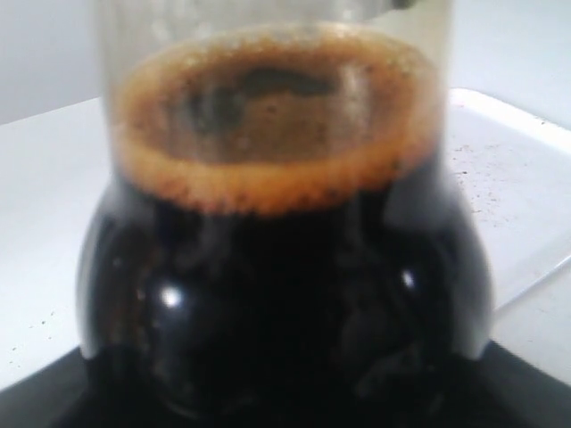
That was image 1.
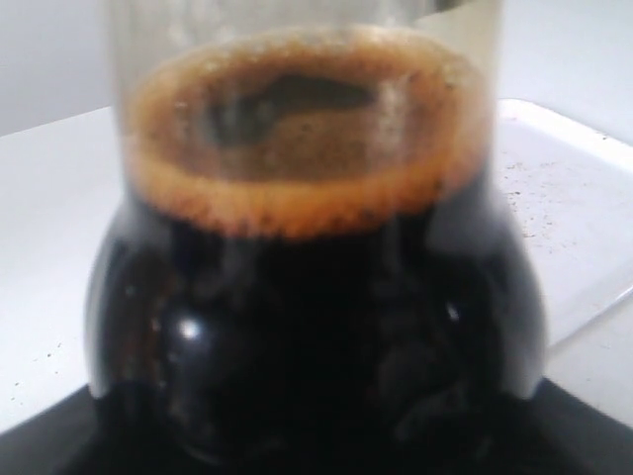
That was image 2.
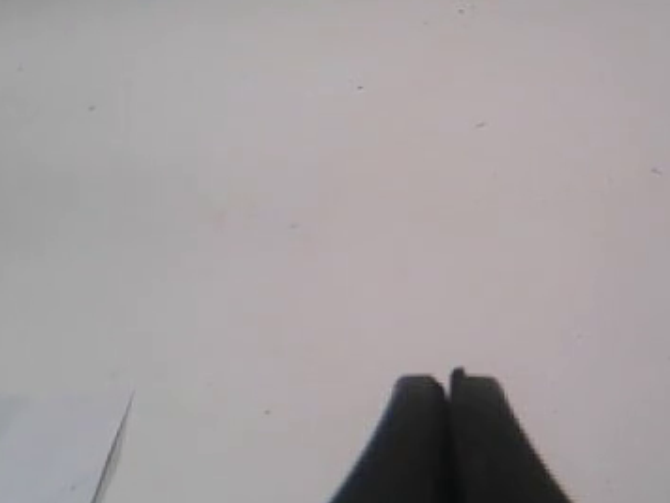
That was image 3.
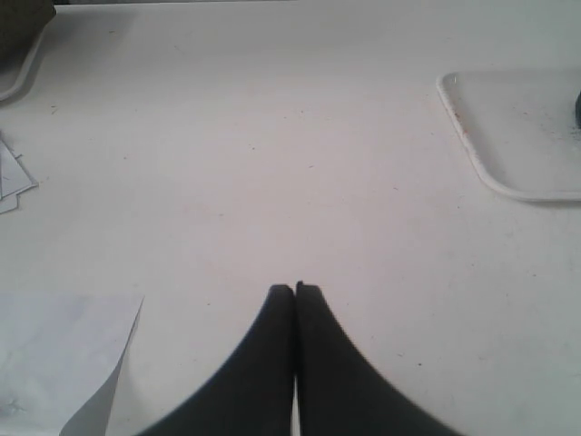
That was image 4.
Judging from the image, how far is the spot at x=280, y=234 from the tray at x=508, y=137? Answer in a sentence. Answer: distance from the spot at x=280, y=234 to the tray at x=508, y=137 is roughly 22.8 cm
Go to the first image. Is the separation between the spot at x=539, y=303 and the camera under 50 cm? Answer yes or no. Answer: yes
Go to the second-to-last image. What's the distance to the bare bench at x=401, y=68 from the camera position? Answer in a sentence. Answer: The distance between the lens and the bare bench at x=401, y=68 is 40.0 cm.
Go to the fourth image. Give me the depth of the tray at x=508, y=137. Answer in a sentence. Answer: The distance from the camera to the tray at x=508, y=137 is 39.6 cm.
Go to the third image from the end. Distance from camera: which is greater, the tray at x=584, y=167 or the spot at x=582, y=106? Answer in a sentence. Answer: From the camera's viewpoint, the farther of the tray at x=584, y=167 and the spot at x=582, y=106 is the spot at x=582, y=106.
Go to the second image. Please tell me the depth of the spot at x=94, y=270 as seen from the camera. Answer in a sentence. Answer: Relative to the camera, the spot at x=94, y=270 sits at a depth of 31.7 cm.
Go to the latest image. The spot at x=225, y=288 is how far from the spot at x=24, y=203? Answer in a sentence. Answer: The vector from the spot at x=24, y=203 to the spot at x=225, y=288 has a length of 18.6 cm.
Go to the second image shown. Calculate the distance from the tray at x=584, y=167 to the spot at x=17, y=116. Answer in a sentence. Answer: As the crow flies, the tray at x=584, y=167 to the spot at x=17, y=116 is 48.9 cm.
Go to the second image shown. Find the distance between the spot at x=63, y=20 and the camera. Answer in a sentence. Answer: The spot at x=63, y=20 lies at roughly 44.1 cm from the camera.
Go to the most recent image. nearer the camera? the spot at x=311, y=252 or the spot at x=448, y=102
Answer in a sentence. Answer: Checking the spot at x=311, y=252 against the spot at x=448, y=102, the one with less depth is the spot at x=311, y=252.
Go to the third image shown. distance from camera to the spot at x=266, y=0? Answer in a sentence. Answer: The spot at x=266, y=0 has a depth from the camera of 44.9 cm.
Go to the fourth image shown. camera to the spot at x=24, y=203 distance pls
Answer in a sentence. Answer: The z-distance from the camera to the spot at x=24, y=203 is 35.2 cm.
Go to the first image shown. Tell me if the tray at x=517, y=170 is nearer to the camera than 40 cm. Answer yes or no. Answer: yes
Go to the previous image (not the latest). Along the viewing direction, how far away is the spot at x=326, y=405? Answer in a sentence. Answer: As far as I can tell, the spot at x=326, y=405 is 28.3 cm from the camera.
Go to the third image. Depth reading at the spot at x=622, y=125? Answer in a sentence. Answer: The spot at x=622, y=125 sits 36.0 cm from the camera.
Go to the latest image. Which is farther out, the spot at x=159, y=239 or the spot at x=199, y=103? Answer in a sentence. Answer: Of the spot at x=159, y=239 and the spot at x=199, y=103, the more distant from the viewpoint is the spot at x=199, y=103.
